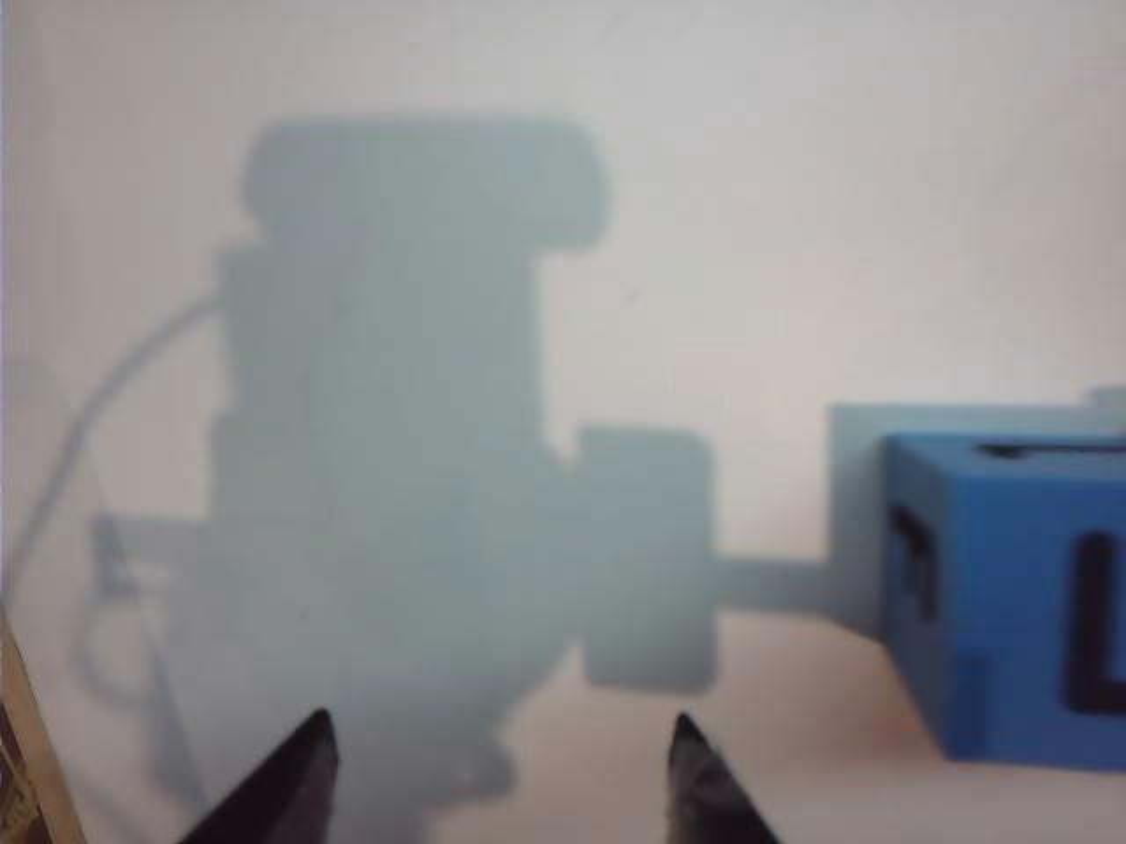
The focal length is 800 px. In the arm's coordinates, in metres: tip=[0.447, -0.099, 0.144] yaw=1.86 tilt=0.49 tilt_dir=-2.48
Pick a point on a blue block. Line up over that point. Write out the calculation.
Blue block: pixel (1007, 526)
Where the gripper would land: (616, 561)
Gap right in the picture ≈ 0.069 m
Gap up in the picture ≈ 0.021 m
Picture right, in the arm's axes = (cos(yaw), sin(yaw)) = (cos(1.86), sin(1.86)) = (-0.285, 0.958)
Picture up, in the arm's axes = (-sin(yaw), cos(yaw)) = (-0.958, -0.285)
Move = gap right · picture right + gap up · picture up = 0.069 · (-0.285, 0.958) + 0.021 · (-0.958, -0.285) = (-0.040, 0.060) m
Goal = tip + move = (0.447, -0.099) + (-0.040, 0.060) = (0.407, -0.039) m
Length of the move = √((-0.040)² + 0.060²) = 0.072 m
Lined up already (within 0.02 m)? 0.072 ≥ 0.02, so no
